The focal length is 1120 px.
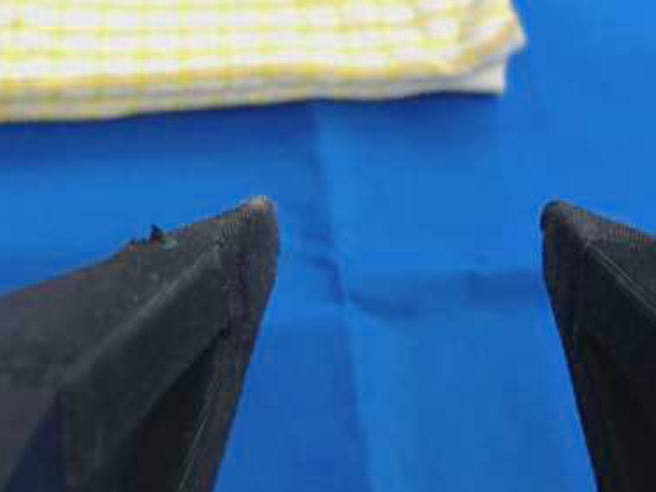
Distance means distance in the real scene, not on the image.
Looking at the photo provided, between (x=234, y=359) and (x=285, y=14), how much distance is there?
0.886 feet

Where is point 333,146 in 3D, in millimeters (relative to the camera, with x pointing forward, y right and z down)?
(375, 2, -33)

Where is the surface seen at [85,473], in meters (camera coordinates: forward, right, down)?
(0.097, -0.020, 0.019)

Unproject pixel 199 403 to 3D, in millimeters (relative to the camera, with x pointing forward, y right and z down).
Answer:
(138, -16, 19)

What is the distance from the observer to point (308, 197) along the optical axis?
0.362 metres

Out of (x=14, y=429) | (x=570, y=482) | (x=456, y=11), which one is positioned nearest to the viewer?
(x=14, y=429)

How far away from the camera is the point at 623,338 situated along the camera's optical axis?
12.0cm

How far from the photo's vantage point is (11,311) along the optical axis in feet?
0.367

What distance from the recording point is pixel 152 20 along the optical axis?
0.392m

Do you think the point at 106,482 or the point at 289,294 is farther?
the point at 289,294

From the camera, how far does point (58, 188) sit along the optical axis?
360 mm

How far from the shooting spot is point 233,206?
35.9 centimetres

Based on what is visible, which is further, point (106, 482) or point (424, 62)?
point (424, 62)

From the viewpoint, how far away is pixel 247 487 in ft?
0.990

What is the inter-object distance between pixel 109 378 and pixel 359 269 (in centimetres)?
24.6

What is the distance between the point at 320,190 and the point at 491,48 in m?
0.078

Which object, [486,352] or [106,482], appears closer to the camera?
[106,482]

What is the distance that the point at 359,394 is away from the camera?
1.047 ft

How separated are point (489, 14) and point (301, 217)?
4.00 inches

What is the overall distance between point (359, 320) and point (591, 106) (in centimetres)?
12.4

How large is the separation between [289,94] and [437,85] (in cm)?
5.1

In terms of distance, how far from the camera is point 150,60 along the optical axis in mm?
378

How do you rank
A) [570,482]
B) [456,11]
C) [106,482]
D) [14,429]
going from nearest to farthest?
[14,429] → [106,482] → [570,482] → [456,11]
